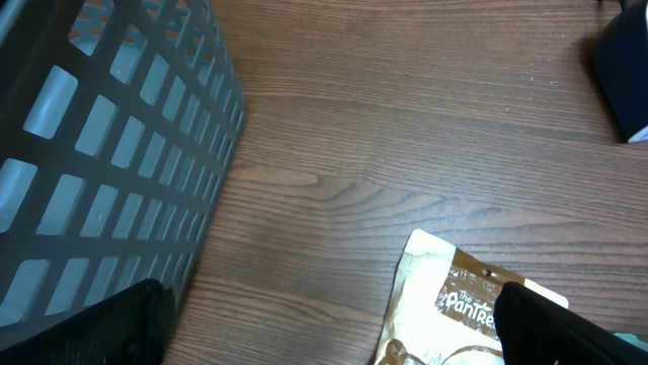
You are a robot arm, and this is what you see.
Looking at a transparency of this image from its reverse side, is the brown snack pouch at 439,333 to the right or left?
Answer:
Left.
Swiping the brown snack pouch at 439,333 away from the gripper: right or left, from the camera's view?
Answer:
Right.
